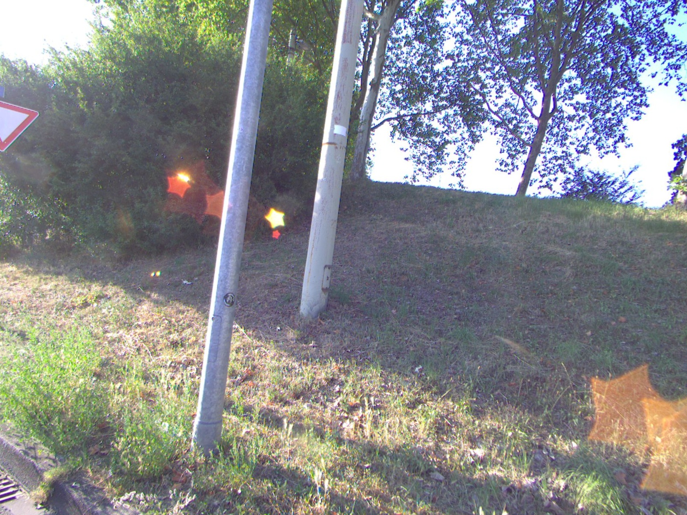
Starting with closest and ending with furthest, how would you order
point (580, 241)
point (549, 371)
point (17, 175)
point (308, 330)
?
point (549, 371)
point (308, 330)
point (580, 241)
point (17, 175)

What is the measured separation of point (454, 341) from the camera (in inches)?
199

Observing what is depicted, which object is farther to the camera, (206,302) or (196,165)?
(196,165)

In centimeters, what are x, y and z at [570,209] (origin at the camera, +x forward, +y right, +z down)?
(1046, 554, -113)

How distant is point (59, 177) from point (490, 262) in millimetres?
8916

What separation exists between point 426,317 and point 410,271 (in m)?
1.71

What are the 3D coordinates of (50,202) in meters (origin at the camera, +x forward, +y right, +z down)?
(9.59, -6.68, -1.21)

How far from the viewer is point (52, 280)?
26.4 feet

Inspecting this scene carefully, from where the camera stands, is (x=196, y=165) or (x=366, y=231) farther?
(x=366, y=231)

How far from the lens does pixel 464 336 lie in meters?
5.08

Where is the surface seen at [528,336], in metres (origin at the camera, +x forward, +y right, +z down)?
(5.23, 2.28, 0.93)

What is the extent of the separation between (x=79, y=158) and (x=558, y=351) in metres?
9.19

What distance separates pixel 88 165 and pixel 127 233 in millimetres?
1438

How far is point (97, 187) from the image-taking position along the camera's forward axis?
9.13 metres

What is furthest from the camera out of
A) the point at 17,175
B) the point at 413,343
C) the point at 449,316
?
the point at 17,175

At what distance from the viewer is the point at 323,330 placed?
17.3 ft

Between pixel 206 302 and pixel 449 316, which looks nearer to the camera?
pixel 449 316

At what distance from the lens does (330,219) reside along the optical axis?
222 inches

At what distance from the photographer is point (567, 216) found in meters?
9.90

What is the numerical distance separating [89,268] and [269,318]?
16.5ft

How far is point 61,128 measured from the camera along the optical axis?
8652 millimetres

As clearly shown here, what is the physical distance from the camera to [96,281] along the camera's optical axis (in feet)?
25.6

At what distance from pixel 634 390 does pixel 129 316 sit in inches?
247
